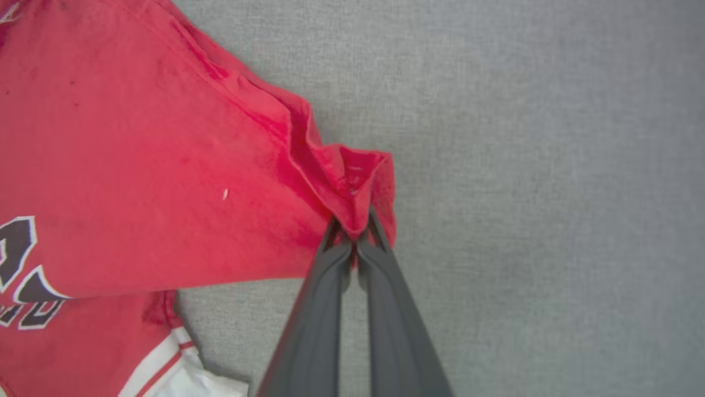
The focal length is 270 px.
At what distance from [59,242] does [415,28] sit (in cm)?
26.5

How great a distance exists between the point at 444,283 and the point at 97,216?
223 millimetres

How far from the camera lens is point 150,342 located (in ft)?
0.530

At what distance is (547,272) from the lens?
0.547ft

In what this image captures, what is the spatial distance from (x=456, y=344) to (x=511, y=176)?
110 millimetres

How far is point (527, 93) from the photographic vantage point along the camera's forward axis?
6.71 inches

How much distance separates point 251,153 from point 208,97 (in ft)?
0.153

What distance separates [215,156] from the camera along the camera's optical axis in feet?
0.545

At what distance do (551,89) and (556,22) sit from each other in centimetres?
4.8

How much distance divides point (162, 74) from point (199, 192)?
80 millimetres

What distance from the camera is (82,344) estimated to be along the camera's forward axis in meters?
0.162

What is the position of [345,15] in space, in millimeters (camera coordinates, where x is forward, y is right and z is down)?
(174, -4, -117)

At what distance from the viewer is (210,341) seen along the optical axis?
0.539 feet

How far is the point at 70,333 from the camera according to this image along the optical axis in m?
0.162

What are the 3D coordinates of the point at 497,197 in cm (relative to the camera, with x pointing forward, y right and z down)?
(16.7, 9.0, 0.1)

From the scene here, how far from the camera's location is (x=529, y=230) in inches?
6.56

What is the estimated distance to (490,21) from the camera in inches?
6.84

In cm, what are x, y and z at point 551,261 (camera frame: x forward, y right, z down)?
(16.7, 12.6, 4.1)
